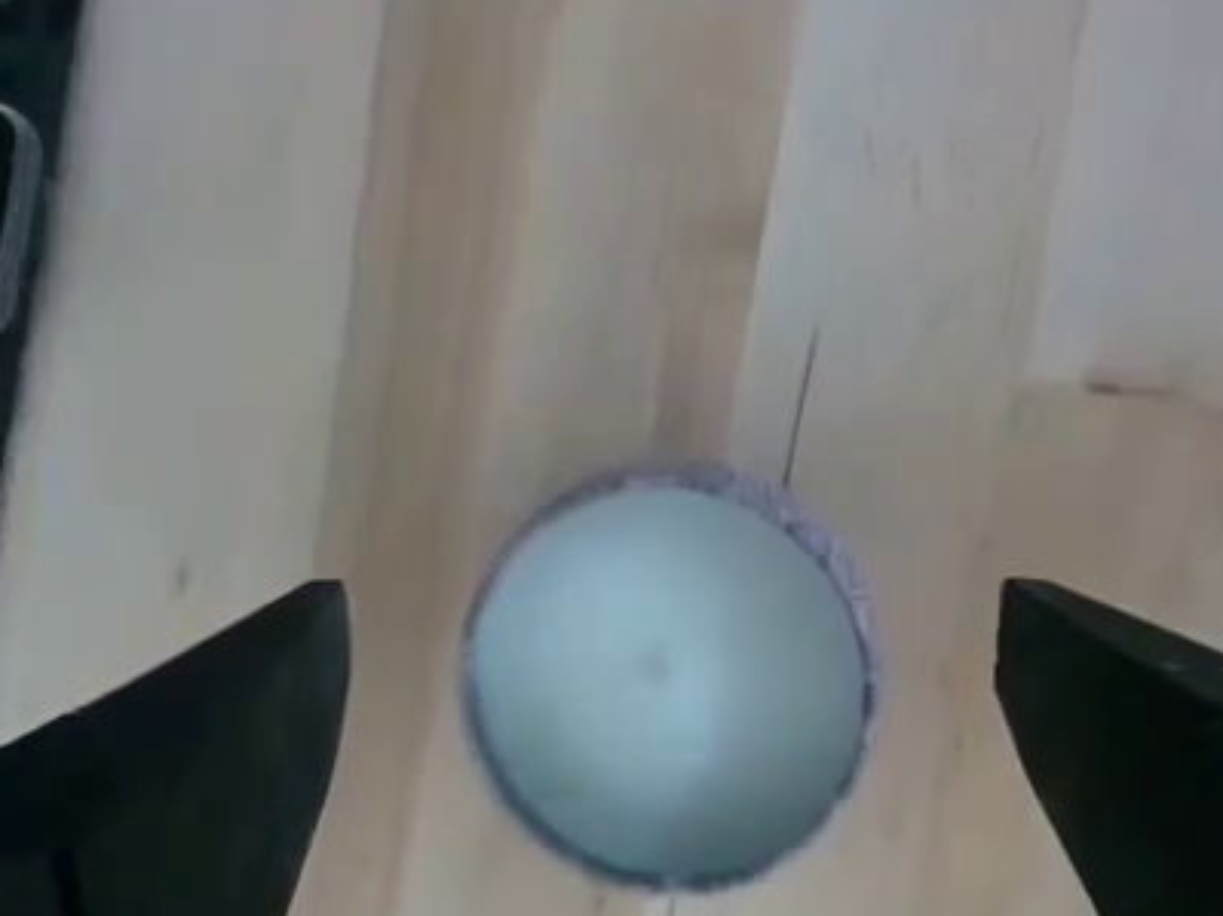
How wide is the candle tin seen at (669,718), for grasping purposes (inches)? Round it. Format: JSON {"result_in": 2}
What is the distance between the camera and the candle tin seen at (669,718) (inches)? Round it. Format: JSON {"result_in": 6}
